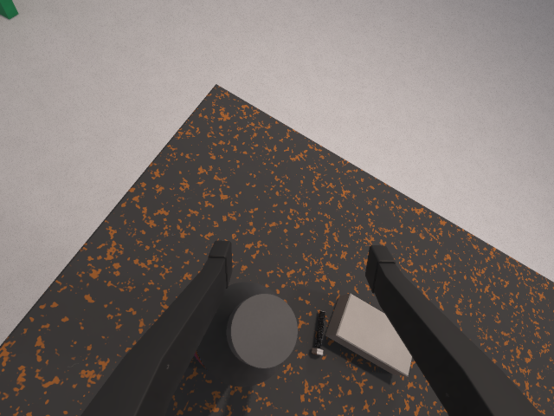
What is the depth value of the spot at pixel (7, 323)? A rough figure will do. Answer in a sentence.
The camera is separated from the spot at pixel (7, 323) by 73 cm.
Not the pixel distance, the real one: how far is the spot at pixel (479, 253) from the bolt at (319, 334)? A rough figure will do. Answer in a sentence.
A string stretched from the spot at pixel (479, 253) to the bolt at (319, 334) would measure 24 cm.
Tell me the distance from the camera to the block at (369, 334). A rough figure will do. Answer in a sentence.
The block at (369, 334) sits 26 cm from the camera.
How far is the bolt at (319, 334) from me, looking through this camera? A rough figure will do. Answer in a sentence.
The depth of the bolt at (319, 334) is 26 cm.
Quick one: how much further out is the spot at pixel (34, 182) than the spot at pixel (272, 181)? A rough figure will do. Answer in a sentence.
Along the optical axis, the spot at pixel (34, 182) is offset behind the spot at pixel (272, 181) by 55 cm.
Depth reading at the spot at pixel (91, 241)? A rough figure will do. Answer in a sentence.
Looking through the camera, the spot at pixel (91, 241) is about 24 cm away.
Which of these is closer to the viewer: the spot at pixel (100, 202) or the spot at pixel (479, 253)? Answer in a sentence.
In this photo, of the spot at pixel (100, 202) and the spot at pixel (479, 253), the one closer to the camera is the spot at pixel (479, 253).
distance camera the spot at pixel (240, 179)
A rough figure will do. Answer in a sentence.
As far as I can tell, the spot at pixel (240, 179) is 31 cm from the camera.
